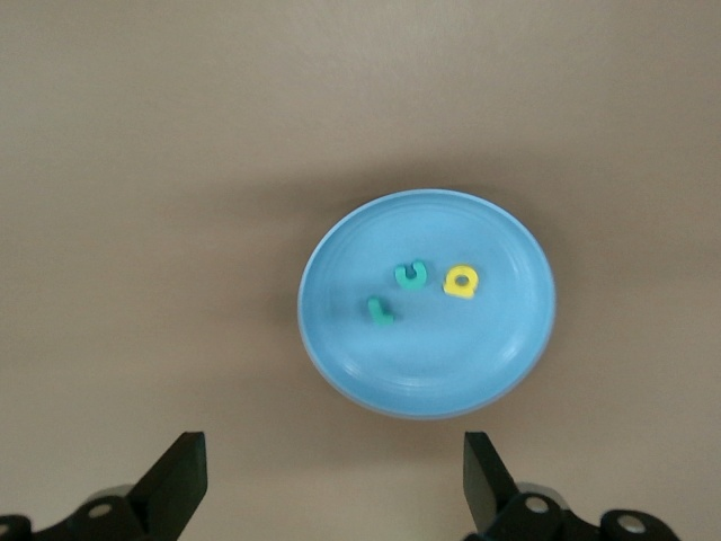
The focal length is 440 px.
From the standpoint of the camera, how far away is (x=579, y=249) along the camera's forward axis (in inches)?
13.21

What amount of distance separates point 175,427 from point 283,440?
10.6cm

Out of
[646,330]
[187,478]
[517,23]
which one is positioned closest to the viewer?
[187,478]

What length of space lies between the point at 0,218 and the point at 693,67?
51.6cm

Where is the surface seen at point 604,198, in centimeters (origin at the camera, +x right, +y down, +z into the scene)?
(17.7, -5.6, 32.0)

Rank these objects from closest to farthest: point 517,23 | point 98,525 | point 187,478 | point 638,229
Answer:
point 98,525
point 187,478
point 517,23
point 638,229

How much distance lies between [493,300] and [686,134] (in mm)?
175

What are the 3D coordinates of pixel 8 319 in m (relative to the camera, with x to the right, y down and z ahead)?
(-0.313, 0.039, 0.381)

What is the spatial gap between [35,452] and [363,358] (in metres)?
0.357

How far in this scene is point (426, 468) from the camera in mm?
425

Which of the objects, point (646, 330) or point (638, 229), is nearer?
point (638, 229)

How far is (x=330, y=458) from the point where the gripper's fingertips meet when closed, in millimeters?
287

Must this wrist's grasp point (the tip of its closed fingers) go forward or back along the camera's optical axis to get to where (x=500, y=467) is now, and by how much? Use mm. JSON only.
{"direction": "back", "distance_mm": 41}

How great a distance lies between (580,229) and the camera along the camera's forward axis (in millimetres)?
329

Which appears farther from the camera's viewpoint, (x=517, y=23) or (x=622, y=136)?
(x=622, y=136)

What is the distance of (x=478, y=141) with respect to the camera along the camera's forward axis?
1.012ft

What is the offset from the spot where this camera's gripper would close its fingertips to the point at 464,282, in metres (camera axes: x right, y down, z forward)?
(0.089, -0.057, 0.178)

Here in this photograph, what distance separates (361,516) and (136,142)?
410mm

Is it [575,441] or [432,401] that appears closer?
[432,401]

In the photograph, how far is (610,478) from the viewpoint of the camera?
42.0cm

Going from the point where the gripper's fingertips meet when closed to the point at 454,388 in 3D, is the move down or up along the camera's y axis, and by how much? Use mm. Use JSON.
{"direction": "down", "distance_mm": 34}

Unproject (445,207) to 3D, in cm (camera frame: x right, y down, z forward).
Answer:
(6.0, -4.9, 32.1)

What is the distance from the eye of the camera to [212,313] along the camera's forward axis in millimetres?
370

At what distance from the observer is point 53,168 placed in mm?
327

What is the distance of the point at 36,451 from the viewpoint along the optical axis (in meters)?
0.439

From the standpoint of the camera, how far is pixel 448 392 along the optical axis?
0.374 meters

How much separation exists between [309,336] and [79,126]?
229 millimetres
